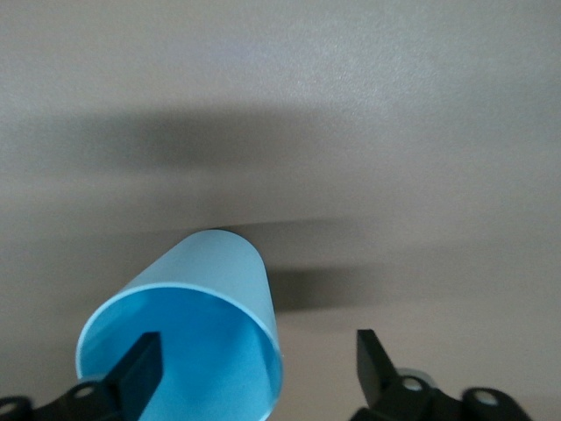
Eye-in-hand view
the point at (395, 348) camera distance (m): 0.22
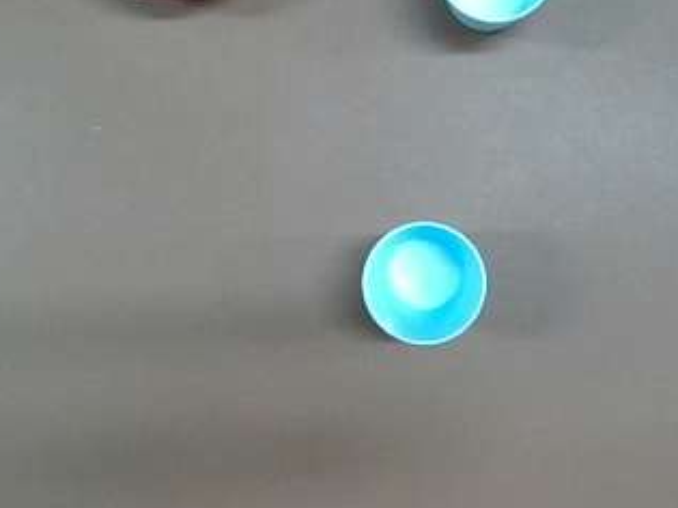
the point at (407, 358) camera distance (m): 0.60
